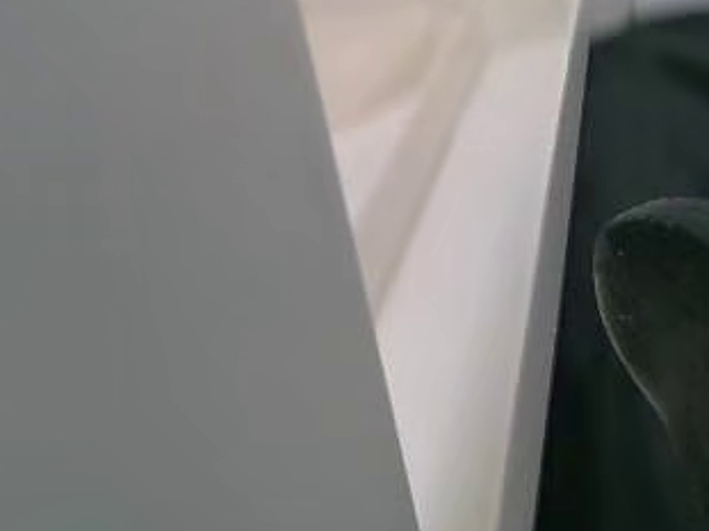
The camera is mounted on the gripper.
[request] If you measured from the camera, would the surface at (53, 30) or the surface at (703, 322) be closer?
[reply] surface at (53, 30)
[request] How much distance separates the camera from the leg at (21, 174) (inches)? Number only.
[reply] 2.2
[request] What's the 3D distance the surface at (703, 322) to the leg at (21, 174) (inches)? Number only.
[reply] 2.3
